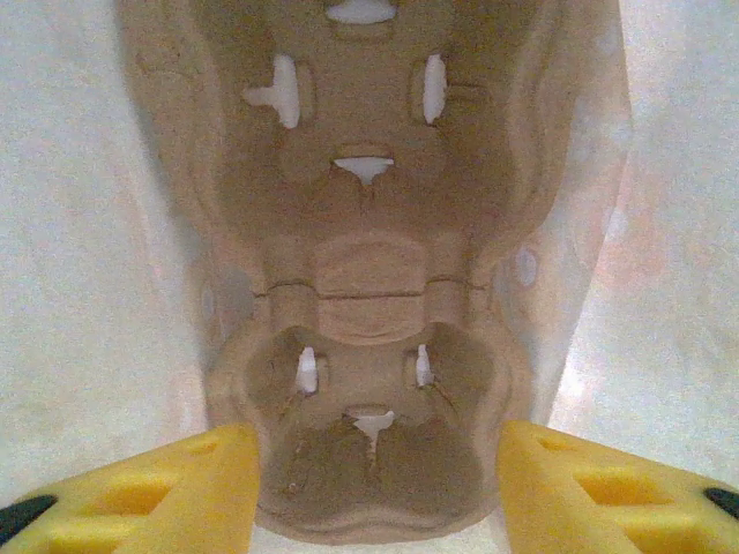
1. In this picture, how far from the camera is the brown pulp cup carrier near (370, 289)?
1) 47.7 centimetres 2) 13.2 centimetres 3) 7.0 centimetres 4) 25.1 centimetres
2
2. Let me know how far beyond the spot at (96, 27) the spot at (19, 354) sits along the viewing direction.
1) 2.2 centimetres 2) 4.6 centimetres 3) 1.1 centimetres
2
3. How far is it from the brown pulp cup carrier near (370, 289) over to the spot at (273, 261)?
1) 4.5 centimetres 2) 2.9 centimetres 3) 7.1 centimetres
2
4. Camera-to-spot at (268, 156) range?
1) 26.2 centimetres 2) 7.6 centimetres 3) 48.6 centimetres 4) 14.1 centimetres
4
